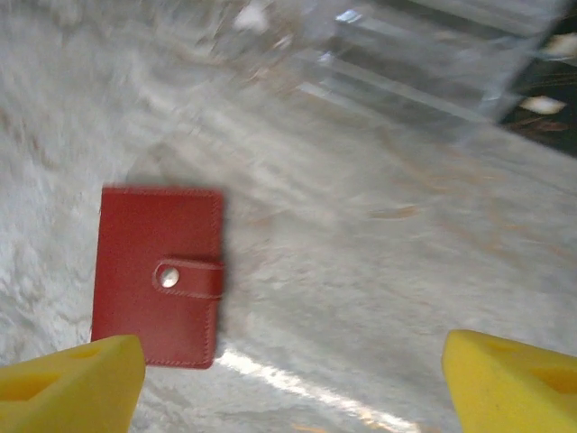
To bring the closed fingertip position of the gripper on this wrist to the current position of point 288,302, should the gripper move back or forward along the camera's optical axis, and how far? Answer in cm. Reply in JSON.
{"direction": "forward", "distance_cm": 11.1}

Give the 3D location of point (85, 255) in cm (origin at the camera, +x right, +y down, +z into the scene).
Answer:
(-13.5, 2.6, 23.0)

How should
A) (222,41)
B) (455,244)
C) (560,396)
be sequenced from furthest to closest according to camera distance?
(222,41), (455,244), (560,396)

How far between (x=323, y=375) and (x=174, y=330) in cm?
8.9

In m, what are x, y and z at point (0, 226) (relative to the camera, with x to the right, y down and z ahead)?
(-0.202, 0.007, 0.243)

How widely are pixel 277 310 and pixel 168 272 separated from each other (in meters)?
0.066

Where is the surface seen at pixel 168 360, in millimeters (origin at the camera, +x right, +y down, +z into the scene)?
(-71, 84, 204)

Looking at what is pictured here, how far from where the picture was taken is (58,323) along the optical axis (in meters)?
0.231

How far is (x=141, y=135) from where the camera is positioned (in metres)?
0.227

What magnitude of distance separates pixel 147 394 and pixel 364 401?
132mm

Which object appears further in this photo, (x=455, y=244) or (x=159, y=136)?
(x=159, y=136)

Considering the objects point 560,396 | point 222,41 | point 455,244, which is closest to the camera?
point 560,396

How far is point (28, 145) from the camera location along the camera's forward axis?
0.243 metres

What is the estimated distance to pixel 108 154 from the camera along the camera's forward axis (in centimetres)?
23.1

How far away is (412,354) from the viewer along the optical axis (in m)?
0.191

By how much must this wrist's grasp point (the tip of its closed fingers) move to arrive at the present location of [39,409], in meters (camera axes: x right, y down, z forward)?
(-0.044, -0.003, -0.034)

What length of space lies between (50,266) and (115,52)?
0.493 feet

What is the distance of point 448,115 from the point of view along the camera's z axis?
19.4 cm

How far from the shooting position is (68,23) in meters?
0.242

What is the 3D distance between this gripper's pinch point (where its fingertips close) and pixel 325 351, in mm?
115

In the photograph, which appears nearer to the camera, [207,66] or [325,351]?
[325,351]

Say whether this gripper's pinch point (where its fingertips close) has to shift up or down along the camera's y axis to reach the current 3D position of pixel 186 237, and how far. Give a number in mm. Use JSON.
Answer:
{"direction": "up", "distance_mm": 23}

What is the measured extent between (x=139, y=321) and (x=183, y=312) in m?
0.028

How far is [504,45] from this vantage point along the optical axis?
191 millimetres

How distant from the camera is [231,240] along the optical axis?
0.213m

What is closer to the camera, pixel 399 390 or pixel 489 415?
pixel 489 415

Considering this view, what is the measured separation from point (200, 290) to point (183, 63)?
0.144 m
